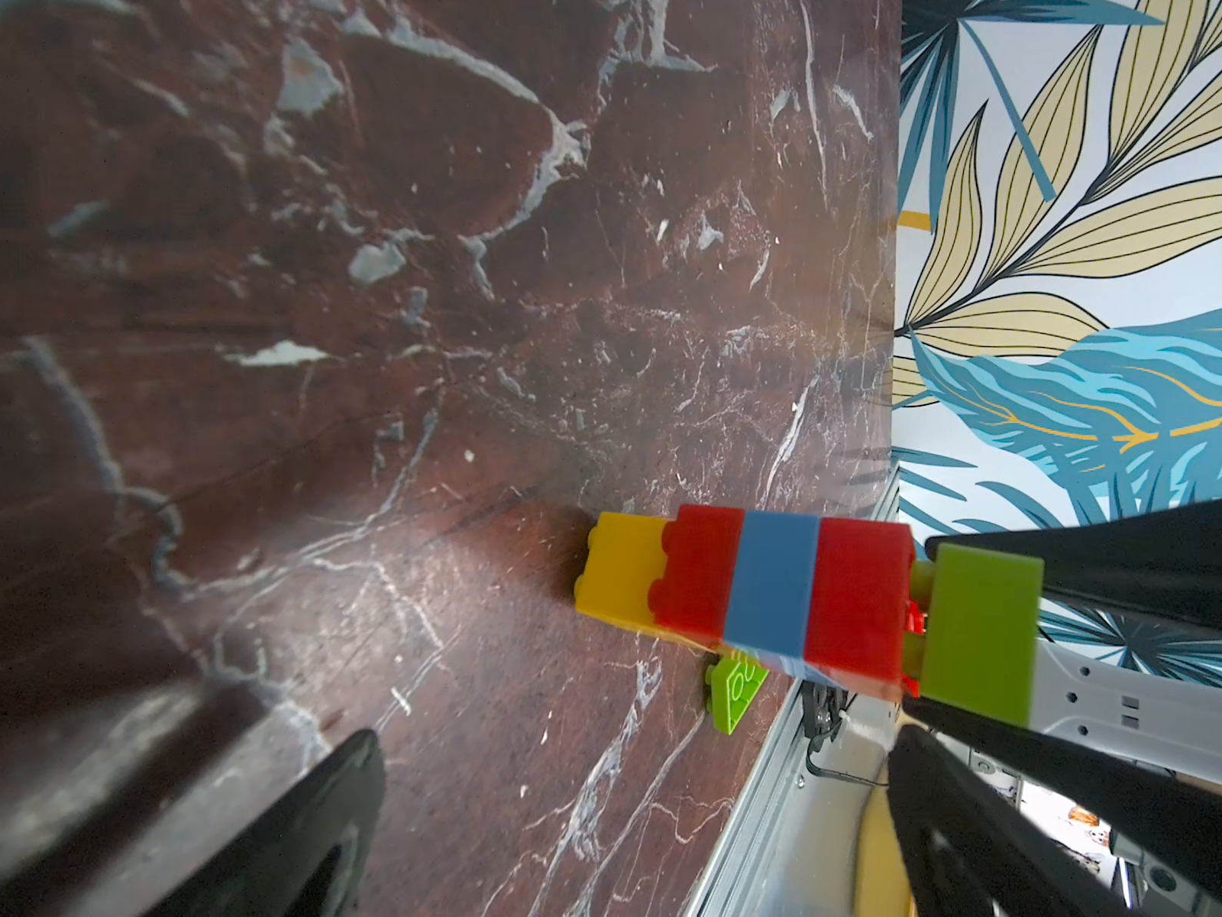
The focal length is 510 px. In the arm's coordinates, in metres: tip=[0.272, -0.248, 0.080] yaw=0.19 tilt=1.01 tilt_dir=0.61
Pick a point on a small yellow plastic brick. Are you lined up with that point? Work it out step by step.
Small yellow plastic brick: at (625, 558)
Where the gripper would land if lowered vertically: (428, 651)
Gap right in the image ≈ 0.052 m
Gap up in the image ≈ 0.013 m
Image right, in the arm's axes = (cos(yaw), sin(yaw)) = (cos(0.19), sin(0.19)) = (0.982, 0.189)
Image up, in the arm's axes = (-sin(yaw), cos(yaw)) = (-0.189, 0.982)
Move = gap right × image right + gap up × image up = 0.052 × (0.982, 0.189) + 0.013 × (-0.189, 0.982) = (0.049, 0.023) m
Target = tip + move = (0.272, -0.248) + (0.049, 0.023) = (0.321, -0.225) m
Length of the move = √(0.049² + 0.023²) = 0.054 m
Lined up (within 0.02 m)? 0.054 ≥ 0.02, so no
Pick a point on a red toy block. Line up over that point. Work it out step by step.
Red toy block: at (686, 597)
Where the gripper would land if lowered vertically: (428, 651)
Gap right in the image ≈ 0.044 m
Gap up in the image ≈ 0.010 m
Image right, in the arm's axes = (cos(yaw), sin(yaw)) = (cos(0.19), sin(0.19)) = (0.982, 0.189)
Image up, in the arm's axes = (-sin(yaw), cos(yaw)) = (-0.189, 0.982)
Move = gap right × image right + gap up × image up = 0.044 × (0.982, 0.189) + 0.010 × (-0.189, 0.982) = (0.041, 0.018) m
Target = tip + move = (0.272, -0.248) + (0.041, 0.018) = (0.313, -0.230) m
Length of the move = √(0.041² + 0.018²) = 0.045 m
Already lined up (within 0.02 m)? 0.045 ≥ 0.02, so no
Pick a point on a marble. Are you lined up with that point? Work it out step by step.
Marble: at (370, 288)
Where the gripper would land if lowered vertically: (428, 651)
Gap right in the image ≈ -0.011 m
Gap up in the image ≈ 0.082 m
Image right, in the arm's axes = (cos(yaw), sin(yaw)) = (cos(0.19), sin(0.19)) = (0.982, 0.189)
Image up, in the arm's axes = (-sin(yaw), cos(yaw)) = (-0.189, 0.982)
Move = gap right × image right + gap up × image up = -0.011 × (0.982, 0.189) + 0.082 × (-0.189, 0.982) = (-0.026, 0.078) m
Target = tip + move = (0.272, -0.248) + (-0.026, 0.078) = (0.246, -0.170) m
Length of the move = √((-0.026)² + 0.078²) = 0.082 m
Lined up (within 0.02 m)? 0.082 ≥ 0.02, so no
